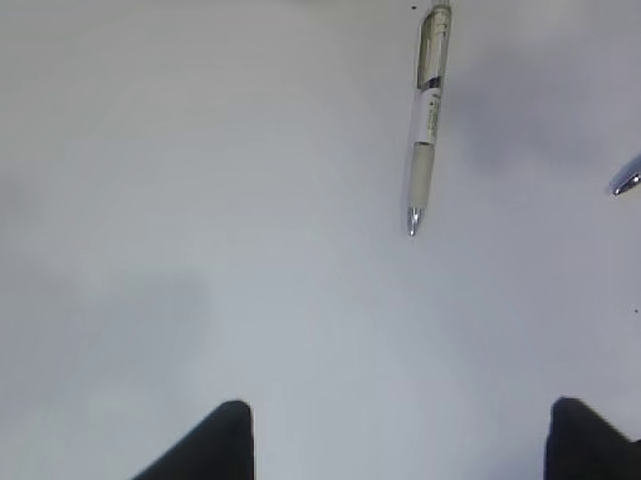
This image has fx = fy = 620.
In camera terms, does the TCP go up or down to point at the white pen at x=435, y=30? up
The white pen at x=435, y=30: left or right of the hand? right
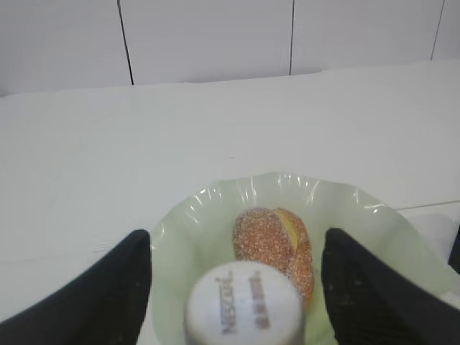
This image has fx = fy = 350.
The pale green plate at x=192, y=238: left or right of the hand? left
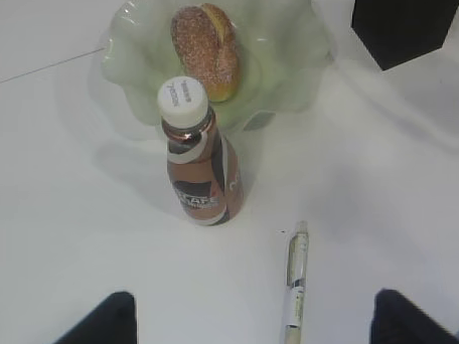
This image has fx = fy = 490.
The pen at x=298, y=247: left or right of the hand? right
